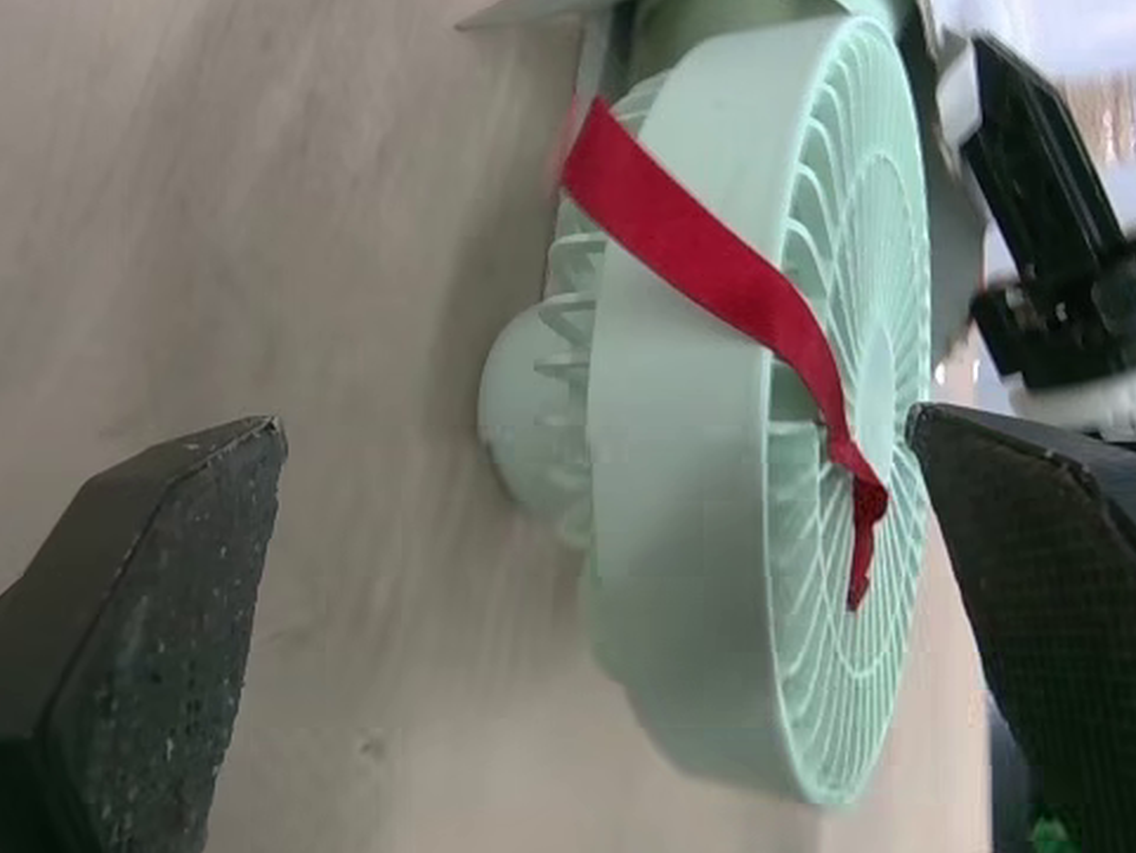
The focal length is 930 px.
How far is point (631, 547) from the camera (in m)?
0.122
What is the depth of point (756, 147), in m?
0.121
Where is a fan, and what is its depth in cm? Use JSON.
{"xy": [655, 433], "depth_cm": 11.8}
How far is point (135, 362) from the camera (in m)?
0.121
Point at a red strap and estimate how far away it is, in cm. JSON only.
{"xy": [612, 176], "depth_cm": 11.0}
